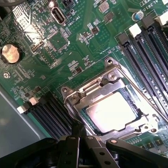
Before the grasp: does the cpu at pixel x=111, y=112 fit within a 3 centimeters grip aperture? no
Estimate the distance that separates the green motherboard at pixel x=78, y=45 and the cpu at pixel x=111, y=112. 7.8 centimeters
